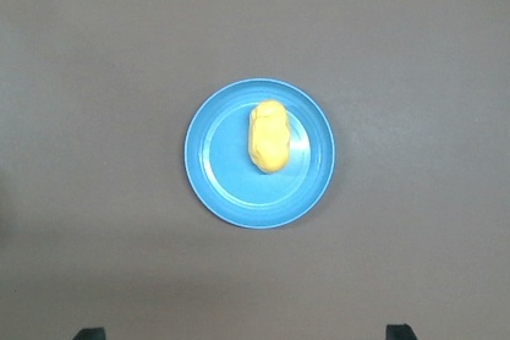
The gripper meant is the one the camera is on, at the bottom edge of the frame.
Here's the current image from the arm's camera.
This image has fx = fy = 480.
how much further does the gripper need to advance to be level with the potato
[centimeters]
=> 44.8 centimeters
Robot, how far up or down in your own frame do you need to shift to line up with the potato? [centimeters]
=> up: 3.9 centimeters
